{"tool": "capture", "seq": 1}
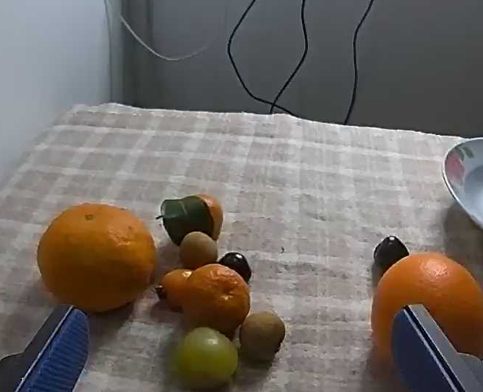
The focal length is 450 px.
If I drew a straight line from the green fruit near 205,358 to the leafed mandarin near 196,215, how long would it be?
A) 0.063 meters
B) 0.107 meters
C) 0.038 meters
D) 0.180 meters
B) 0.107 meters

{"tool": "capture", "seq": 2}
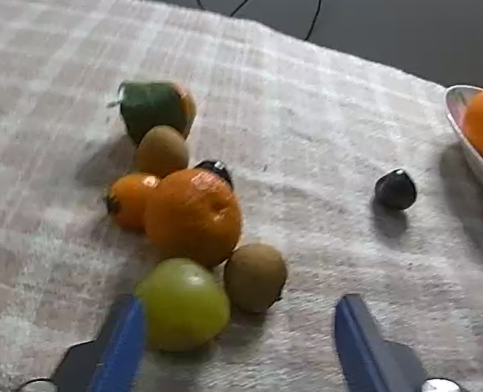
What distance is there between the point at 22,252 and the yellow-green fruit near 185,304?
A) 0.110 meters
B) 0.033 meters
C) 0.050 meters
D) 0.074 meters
D) 0.074 meters

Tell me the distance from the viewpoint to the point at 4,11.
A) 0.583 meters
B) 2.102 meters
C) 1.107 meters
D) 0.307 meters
D) 0.307 meters

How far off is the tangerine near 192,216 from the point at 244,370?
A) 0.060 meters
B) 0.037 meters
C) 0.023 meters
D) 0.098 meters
A) 0.060 meters

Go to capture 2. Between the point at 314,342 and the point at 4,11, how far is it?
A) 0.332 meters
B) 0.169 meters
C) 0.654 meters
A) 0.332 meters

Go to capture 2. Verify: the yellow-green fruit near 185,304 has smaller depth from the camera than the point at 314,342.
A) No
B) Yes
B) Yes

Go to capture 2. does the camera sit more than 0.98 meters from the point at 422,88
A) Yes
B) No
B) No

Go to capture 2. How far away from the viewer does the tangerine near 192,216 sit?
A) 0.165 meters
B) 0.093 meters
A) 0.165 meters

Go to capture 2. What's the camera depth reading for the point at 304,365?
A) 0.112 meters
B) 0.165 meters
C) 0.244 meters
B) 0.165 meters

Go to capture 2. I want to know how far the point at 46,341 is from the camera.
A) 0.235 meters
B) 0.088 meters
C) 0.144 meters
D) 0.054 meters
C) 0.144 meters

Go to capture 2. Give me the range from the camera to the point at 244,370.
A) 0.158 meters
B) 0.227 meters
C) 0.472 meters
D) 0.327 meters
A) 0.158 meters

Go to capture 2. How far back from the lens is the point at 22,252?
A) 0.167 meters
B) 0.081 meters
A) 0.167 meters

